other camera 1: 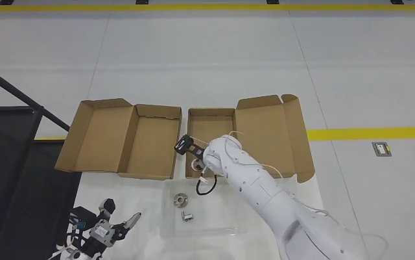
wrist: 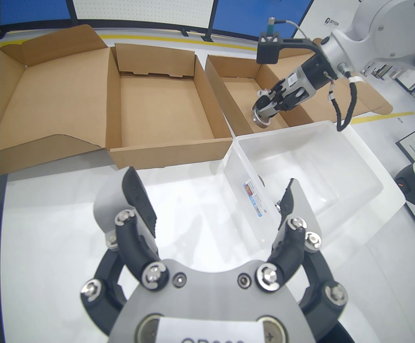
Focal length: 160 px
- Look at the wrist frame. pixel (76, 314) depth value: 17.5 cm
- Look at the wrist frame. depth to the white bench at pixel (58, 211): 22.9 cm
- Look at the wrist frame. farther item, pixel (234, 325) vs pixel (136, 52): pixel (136, 52)
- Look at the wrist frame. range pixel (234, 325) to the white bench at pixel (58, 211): 30.0 cm
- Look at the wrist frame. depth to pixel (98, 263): 20.9 cm
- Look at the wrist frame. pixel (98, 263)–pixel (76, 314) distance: 6.3 cm
